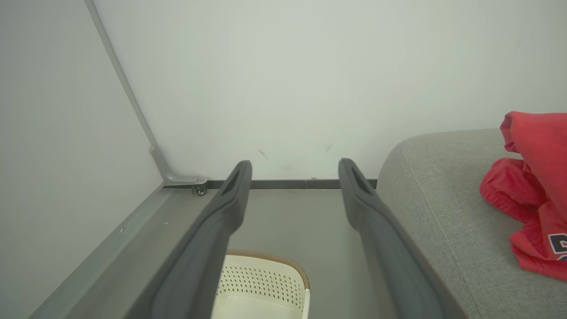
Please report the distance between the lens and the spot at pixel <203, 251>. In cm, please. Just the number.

7.0

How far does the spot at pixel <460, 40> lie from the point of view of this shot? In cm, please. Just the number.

55.7

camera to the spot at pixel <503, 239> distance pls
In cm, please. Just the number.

23.8

